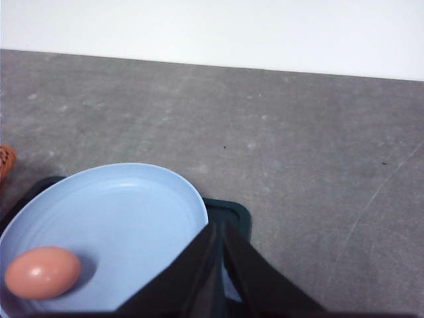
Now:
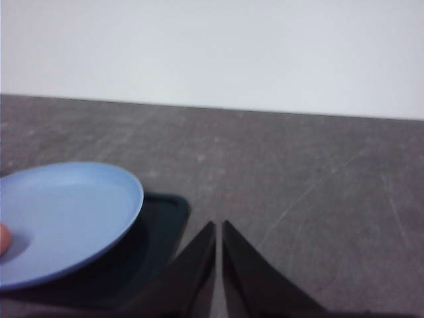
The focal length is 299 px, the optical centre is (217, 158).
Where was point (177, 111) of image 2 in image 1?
[215, 75]
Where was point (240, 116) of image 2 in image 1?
[286, 81]
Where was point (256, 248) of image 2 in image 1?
[330, 274]
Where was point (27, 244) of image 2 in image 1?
[94, 268]
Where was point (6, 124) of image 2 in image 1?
[36, 95]
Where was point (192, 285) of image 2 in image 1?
on the gripper
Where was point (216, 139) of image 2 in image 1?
[264, 117]
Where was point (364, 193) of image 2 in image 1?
out of view
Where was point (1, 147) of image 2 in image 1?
[37, 129]
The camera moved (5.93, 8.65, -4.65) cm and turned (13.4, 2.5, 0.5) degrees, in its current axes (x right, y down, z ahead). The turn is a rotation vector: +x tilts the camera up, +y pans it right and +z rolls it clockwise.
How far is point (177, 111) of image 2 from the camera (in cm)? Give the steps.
Match in image 1: (215, 75)
Lens distortion: small
Corrected for the turn = (215, 75) rotated by (-13.4, -2.5, -0.5) degrees = (202, 147)
Shift in y = 147 − 111 = 36 px
Pixels from centre = 147 − 158 = -11 px
Depth = (focal length × move down − pixels from centre × move ahead) ÷ shift = (299 × 8.65 − (-11) × (-4.65)) ÷ 36 = (2586.35 − 51.15) ÷ 36 = 2535.2 ÷ 36 = 70.4 cm
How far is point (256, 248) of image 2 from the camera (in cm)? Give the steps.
Match in image 1: (330, 274)
Lens distortion: small
Corrected for the turn = (330, 274) rotated by (-13.4, -2.5, -0.5) degrees = (330, 360)
Shift in y = 360 − 248 = 112 px
Pixels from centre = 360 − 158 = 202 px
Depth = (focal length × move down − pixels from centre × move ahead) ÷ shift = (299 × 8.65 − 202 × (-4.65)) ÷ 112 = (2586.35 − (-939.3)) ÷ 112 = 3525.65 ÷ 112 = 31.5 cm
